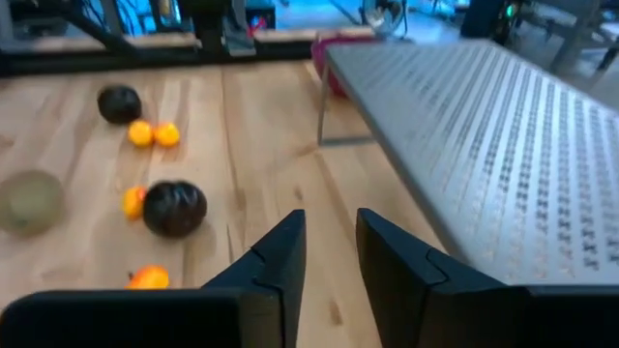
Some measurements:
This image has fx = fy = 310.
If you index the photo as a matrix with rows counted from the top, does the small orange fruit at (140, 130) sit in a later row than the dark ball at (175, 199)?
no
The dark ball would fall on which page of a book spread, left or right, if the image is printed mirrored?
right
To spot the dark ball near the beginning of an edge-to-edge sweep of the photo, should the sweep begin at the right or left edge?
left
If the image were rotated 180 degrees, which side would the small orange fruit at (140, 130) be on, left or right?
right
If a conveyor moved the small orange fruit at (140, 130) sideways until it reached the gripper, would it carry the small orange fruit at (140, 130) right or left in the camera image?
right
